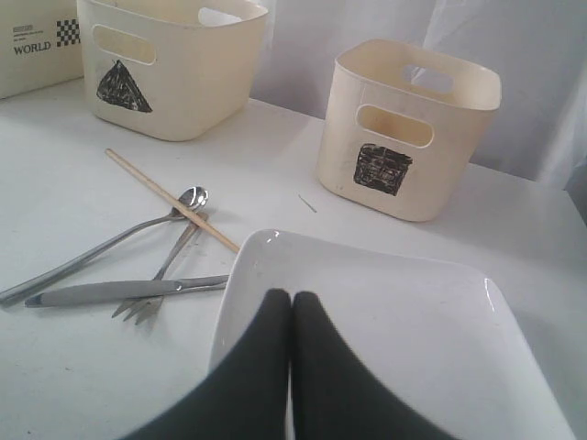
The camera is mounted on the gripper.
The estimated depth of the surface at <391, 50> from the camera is 25.5 in.
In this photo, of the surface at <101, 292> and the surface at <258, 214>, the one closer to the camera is the surface at <101, 292>.
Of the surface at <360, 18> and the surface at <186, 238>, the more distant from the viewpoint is the surface at <360, 18>.
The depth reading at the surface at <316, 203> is 20.0 in.
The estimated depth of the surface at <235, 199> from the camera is 19.0 in.
